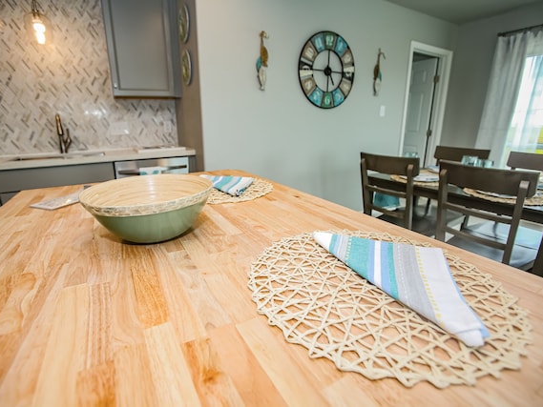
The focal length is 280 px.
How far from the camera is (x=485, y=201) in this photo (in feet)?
4.95

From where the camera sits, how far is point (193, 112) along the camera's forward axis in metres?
2.41

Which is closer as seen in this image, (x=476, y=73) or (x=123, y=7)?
(x=123, y=7)

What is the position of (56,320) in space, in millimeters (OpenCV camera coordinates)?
(-339, 185, 429)

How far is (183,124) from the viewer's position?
2.72 m

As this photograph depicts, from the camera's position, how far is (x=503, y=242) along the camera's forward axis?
1.49 metres

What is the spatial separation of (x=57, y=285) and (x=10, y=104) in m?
2.70

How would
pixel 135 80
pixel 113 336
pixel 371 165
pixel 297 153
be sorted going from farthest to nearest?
pixel 297 153
pixel 135 80
pixel 371 165
pixel 113 336

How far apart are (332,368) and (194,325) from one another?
8.5 inches

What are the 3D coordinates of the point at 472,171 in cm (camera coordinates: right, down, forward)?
(101, -16, 140)

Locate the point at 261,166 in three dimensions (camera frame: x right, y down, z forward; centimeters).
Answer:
(-9, -36, 266)

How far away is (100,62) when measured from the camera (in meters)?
2.50

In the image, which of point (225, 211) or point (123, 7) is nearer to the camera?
point (225, 211)

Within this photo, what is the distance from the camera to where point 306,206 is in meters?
0.99

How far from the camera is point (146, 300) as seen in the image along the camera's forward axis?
19.1 inches

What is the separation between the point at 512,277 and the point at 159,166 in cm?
235

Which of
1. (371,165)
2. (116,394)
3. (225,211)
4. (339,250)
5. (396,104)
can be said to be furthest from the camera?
(396,104)

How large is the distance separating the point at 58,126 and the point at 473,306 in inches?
120

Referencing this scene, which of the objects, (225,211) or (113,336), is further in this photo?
(225,211)

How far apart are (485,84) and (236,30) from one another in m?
3.37

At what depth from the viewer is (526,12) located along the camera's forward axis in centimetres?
317

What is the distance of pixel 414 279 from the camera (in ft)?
1.63

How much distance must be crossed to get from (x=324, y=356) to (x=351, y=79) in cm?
317
